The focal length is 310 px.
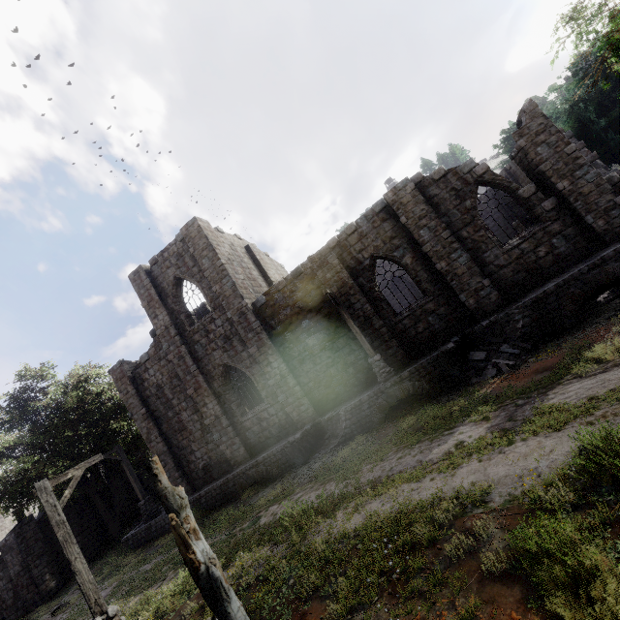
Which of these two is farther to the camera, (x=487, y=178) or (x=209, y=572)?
(x=487, y=178)

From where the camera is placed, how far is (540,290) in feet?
39.4

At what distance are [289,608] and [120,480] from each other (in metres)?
29.3

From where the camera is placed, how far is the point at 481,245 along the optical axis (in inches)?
528

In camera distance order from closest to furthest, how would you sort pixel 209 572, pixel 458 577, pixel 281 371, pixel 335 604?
pixel 458 577
pixel 335 604
pixel 209 572
pixel 281 371

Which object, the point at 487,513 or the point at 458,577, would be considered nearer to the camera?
the point at 458,577

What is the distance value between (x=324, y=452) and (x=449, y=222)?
1163 cm

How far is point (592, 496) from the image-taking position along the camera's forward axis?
4598 millimetres

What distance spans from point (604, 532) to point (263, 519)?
9654mm

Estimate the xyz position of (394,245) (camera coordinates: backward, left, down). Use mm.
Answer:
(-14516, -3969, -3017)

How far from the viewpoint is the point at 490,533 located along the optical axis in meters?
5.01

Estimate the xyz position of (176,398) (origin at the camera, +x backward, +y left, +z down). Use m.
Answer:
(-18.52, 7.96, 5.29)

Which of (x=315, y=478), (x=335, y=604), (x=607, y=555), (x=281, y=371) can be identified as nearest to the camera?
(x=607, y=555)

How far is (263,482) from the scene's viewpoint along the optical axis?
1491 centimetres

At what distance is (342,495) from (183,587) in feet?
18.4

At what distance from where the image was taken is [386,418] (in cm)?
1348

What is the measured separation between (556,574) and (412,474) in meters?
4.21

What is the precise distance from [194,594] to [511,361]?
39.7 feet

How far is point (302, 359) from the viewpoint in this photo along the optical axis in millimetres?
16078

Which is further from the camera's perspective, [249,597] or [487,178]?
[487,178]

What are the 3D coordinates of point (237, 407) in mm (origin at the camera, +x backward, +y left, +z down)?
(-17375, 4045, 5457)

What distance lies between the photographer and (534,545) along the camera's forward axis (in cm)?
404

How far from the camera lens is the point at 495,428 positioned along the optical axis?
764cm
